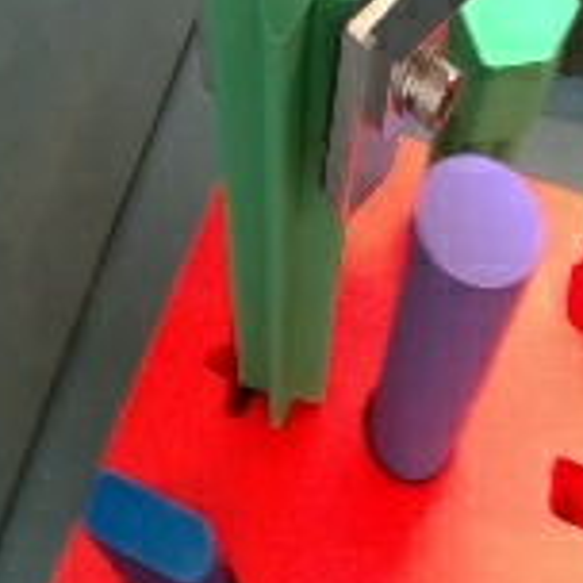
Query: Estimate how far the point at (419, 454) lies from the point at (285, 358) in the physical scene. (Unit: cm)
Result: about 5.8 cm
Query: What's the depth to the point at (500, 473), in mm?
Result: about 234 mm
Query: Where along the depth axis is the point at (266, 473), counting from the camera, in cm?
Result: about 23.3 cm
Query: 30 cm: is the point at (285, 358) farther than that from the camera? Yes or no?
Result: no
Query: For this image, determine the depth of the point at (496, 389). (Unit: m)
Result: about 0.248 m
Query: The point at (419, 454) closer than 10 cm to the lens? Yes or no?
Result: no
